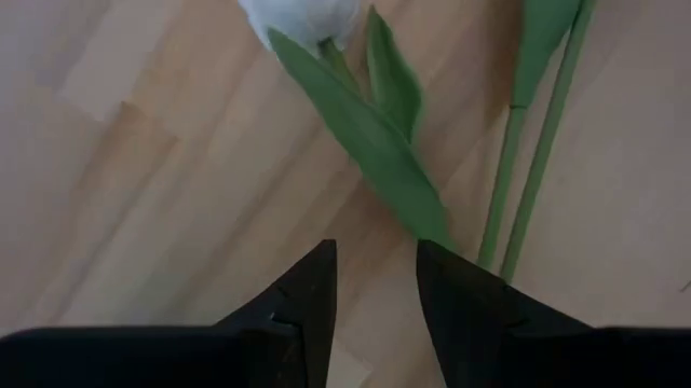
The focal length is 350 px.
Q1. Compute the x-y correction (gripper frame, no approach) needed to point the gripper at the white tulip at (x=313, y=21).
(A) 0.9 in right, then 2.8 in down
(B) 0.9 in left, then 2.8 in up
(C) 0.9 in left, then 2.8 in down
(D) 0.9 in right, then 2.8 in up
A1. B

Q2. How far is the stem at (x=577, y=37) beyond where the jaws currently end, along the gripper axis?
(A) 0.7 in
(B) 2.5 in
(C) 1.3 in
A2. C

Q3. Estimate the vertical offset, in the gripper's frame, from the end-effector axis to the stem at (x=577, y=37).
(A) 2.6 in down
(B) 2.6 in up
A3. B

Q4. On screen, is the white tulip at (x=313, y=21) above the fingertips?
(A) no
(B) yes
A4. B

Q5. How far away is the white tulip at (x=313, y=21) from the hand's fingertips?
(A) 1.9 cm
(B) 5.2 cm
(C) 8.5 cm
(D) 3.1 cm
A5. C

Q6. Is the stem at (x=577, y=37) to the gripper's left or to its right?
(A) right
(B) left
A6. A

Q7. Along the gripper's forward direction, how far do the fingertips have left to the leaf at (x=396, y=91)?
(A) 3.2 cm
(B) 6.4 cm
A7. A

